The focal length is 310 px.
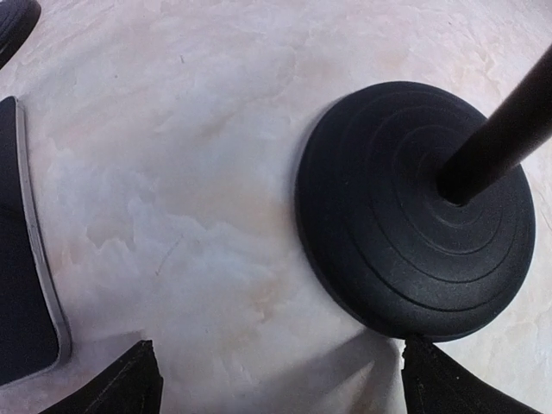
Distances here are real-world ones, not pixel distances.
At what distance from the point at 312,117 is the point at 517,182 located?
0.338ft

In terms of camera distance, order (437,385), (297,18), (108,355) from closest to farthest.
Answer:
1. (437,385)
2. (108,355)
3. (297,18)

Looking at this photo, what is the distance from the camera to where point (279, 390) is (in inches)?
3.76

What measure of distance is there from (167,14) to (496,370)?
0.838ft

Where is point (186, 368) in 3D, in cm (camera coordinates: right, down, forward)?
(-3.3, 5.8, 9.6)

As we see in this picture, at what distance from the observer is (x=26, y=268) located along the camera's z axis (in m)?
0.095

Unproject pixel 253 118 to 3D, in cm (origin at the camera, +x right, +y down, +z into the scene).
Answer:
(-1.0, -3.8, 12.8)

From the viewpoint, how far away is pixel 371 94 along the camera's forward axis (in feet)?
0.402

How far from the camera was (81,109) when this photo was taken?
0.419 feet

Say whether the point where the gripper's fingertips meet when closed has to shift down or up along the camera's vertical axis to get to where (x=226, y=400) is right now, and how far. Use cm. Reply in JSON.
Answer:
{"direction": "down", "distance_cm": 1.9}

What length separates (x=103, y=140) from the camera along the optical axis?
4.82 inches

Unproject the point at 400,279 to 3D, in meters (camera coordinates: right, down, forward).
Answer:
(0.043, 0.025, 0.097)

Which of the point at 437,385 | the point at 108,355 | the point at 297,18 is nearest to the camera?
the point at 437,385

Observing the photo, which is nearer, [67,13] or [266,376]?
[266,376]

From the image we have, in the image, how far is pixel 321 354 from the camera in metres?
0.100

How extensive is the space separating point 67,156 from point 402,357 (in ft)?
0.554

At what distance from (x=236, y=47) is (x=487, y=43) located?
177mm

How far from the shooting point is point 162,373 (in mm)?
95

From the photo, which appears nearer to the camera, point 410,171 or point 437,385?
point 437,385

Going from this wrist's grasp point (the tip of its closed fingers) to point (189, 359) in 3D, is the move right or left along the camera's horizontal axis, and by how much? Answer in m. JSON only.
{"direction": "left", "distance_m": 0.033}

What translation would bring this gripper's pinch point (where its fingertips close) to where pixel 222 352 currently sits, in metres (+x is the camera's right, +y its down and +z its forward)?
(-0.020, 0.001, 0.005)

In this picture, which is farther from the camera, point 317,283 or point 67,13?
point 67,13

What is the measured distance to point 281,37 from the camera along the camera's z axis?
0.145 m

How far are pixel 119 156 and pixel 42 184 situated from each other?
44 mm

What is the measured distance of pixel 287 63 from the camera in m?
0.139

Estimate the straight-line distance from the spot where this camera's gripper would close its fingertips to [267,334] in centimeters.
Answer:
1.1

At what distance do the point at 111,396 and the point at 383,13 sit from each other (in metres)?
0.227
